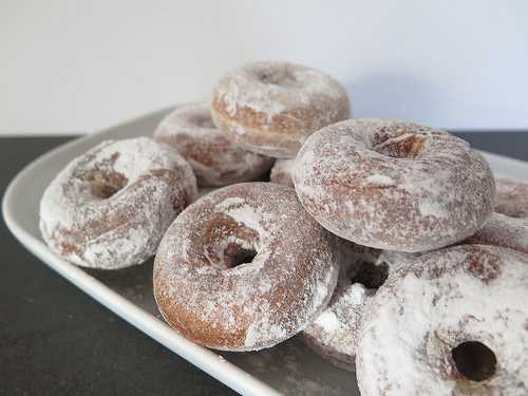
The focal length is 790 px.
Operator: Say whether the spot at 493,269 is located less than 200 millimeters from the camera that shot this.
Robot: no
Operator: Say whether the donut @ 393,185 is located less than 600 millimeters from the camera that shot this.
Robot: yes
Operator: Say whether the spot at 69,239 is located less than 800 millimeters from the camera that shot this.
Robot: yes
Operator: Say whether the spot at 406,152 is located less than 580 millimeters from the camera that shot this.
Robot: yes
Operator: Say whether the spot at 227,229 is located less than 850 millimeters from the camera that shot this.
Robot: yes
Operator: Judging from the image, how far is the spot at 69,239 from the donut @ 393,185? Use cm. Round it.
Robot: 18 centimeters
